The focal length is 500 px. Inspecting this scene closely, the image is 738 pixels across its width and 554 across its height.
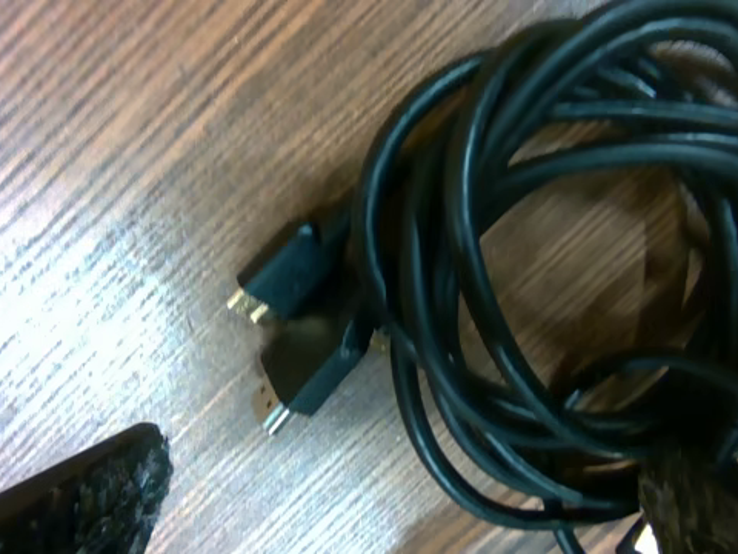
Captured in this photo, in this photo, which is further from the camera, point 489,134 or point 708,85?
point 708,85

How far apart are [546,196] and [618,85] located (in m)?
0.030

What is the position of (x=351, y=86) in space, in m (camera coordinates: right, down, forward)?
(-0.004, -0.044, 0.116)

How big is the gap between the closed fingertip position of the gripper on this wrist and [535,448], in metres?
0.036

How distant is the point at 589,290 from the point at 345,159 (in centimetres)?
7.4

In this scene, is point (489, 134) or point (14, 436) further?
point (14, 436)

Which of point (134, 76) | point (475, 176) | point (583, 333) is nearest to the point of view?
point (475, 176)

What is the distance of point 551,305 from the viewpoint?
132 millimetres

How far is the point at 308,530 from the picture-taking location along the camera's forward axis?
14.2cm

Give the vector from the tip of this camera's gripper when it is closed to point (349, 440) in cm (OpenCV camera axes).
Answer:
(-1.2, 1.1, 4.2)

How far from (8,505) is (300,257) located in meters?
0.064

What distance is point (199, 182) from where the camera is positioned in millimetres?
118

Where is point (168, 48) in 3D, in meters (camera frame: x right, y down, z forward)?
(-0.043, -0.050, 0.111)

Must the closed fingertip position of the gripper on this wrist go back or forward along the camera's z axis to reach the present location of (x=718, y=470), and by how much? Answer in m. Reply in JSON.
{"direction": "back", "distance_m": 0.023}

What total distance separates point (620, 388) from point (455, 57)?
102 millimetres

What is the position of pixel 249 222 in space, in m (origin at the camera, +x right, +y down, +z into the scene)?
(-0.028, -0.013, 0.121)

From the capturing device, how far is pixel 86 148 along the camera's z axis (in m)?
0.115

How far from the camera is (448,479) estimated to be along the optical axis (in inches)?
4.74

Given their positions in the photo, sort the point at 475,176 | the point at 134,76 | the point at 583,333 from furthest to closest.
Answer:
the point at 583,333, the point at 134,76, the point at 475,176

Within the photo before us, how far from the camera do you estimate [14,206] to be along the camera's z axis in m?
0.117

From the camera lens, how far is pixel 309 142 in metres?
0.118

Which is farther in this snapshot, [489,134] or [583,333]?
[583,333]

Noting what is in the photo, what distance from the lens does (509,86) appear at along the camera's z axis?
3.71 inches

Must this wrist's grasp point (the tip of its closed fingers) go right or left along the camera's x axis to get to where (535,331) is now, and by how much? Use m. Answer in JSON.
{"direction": "right", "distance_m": 0.039}

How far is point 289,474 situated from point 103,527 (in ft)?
0.200

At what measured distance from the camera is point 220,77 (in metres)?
0.114

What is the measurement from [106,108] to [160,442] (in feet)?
0.237
